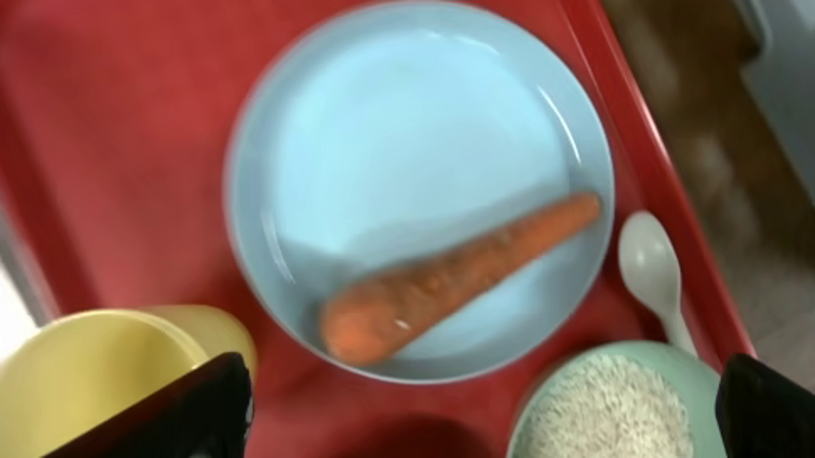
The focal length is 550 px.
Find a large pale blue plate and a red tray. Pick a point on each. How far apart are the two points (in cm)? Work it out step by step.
Large pale blue plate: pixel (418, 125), depth ≈ 28.4 cm
Red tray: pixel (123, 24), depth ≈ 26.5 cm
Gap in the image plane ≈ 15.0 cm
Depth gap = 28.4 − 26.5 = 1.9 cm
Straight-line distance = √(gap in the image plane² + depth gap²) = √(15.0² + 1.9²) = 15.1 cm
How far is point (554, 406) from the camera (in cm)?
27.9
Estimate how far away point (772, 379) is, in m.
0.08
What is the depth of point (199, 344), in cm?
18.9
